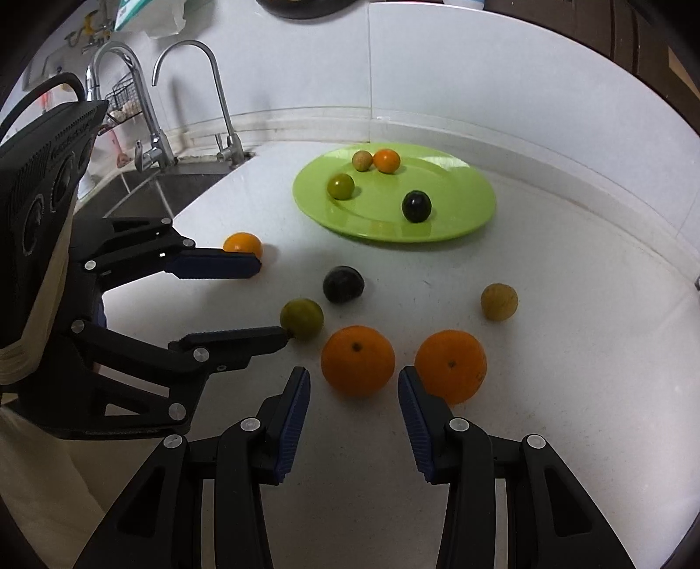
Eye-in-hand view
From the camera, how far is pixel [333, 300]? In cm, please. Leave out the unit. 18.3
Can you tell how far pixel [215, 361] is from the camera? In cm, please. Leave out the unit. 10.3
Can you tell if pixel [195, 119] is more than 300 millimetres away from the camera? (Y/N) Y
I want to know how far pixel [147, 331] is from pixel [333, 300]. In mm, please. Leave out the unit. 169
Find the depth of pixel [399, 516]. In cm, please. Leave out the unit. 10.7
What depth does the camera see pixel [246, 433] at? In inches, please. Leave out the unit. 2.8
